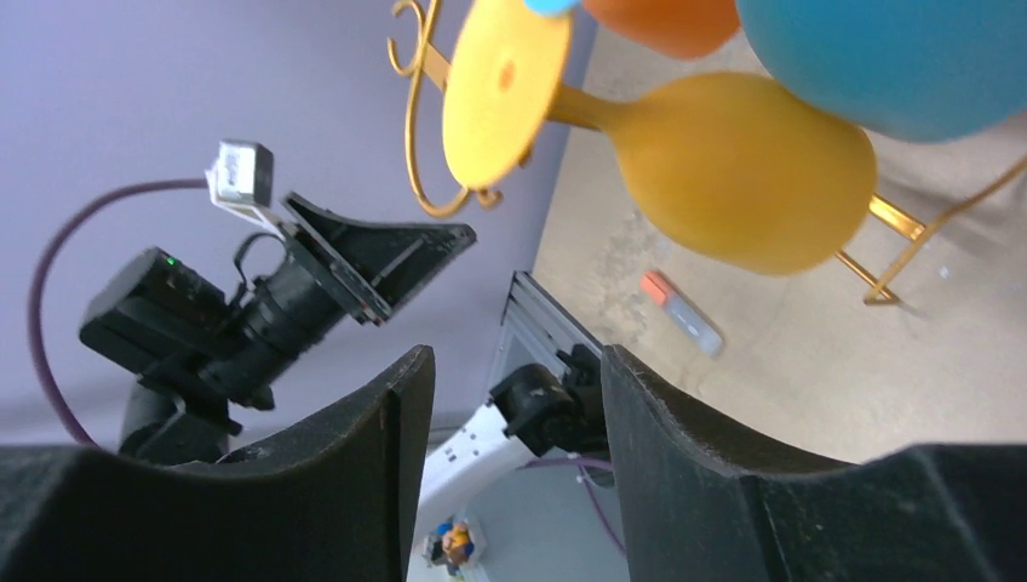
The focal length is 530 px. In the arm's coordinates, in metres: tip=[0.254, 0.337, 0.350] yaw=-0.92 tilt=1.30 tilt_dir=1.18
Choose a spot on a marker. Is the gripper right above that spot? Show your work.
Marker: at (658, 287)
Where the gripper would land: (1012, 345)
Gap right in the picture ~ -0.279 m
Gap up in the picture ~ 0.060 m
Picture right, in the arm's axes = (cos(yaw), sin(yaw)) = (cos(-0.92), sin(-0.92)) = (0.606, -0.796)
Picture up, in the arm's axes = (-sin(yaw), cos(yaw)) = (0.796, 0.606)
Move = gap right * picture right + gap up * picture up = -0.279 * (0.606, -0.796) + 0.060 * (0.796, 0.606) = (-0.121, 0.258) m
Target = tip + move = (0.254, 0.337) + (-0.121, 0.258) = (0.133, 0.595) m
Length of the move = sqrt((-0.121)**2 + 0.258**2) = 0.285 m
Lined up (within 0.02 m)? 0.285 >= 0.02, so no
